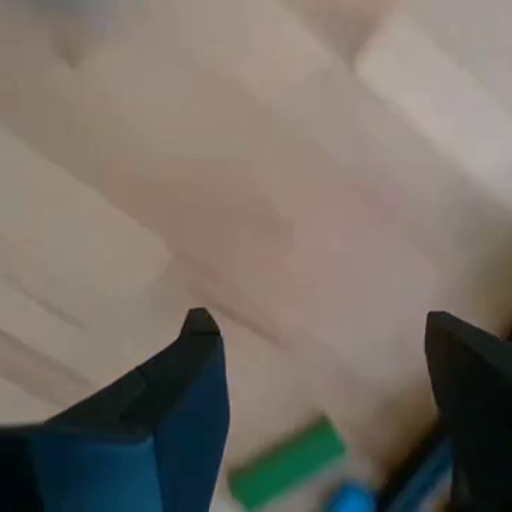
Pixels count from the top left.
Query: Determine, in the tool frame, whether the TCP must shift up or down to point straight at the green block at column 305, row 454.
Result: down
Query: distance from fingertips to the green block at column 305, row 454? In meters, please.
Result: 0.221
